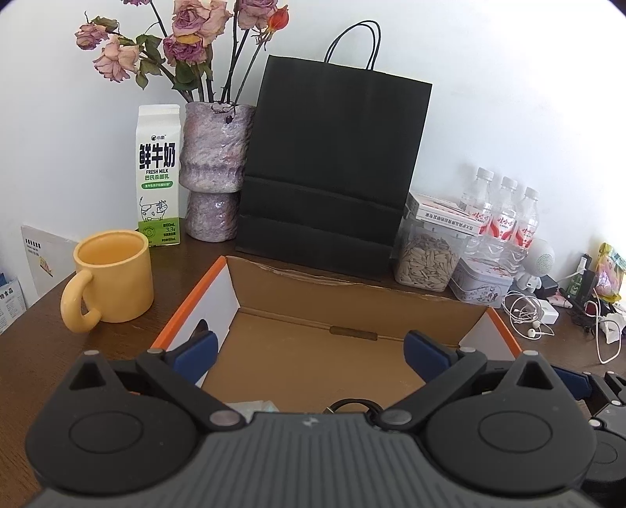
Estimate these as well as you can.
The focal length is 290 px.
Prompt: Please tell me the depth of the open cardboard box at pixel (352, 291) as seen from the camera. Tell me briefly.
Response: Roughly 31.8 cm from the viewpoint.

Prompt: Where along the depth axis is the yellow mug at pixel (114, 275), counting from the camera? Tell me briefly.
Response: That's 25.0 cm.

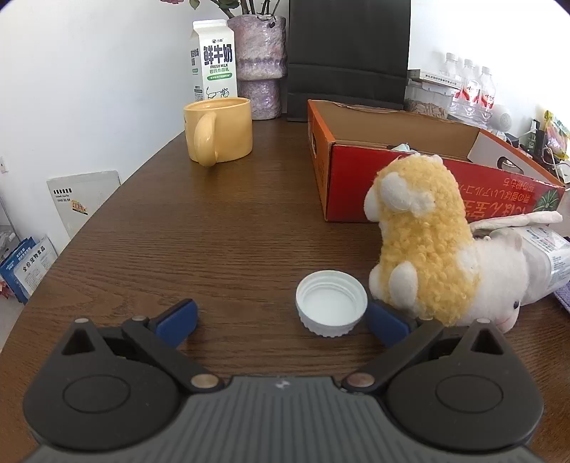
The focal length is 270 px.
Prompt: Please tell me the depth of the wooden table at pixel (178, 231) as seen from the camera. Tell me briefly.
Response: Roughly 22.2 cm from the viewpoint.

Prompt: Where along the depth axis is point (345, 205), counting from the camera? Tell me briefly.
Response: That's 21.9 cm.

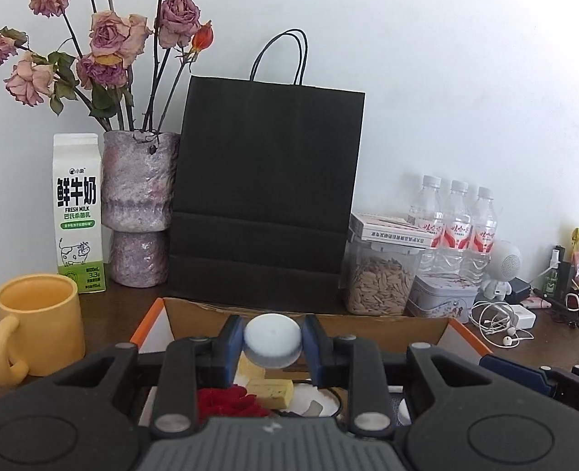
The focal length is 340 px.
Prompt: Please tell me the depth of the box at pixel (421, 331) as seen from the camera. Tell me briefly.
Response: Roughly 35.7 cm from the viewpoint.

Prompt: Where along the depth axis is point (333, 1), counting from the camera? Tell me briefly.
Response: That's 50.5 cm.

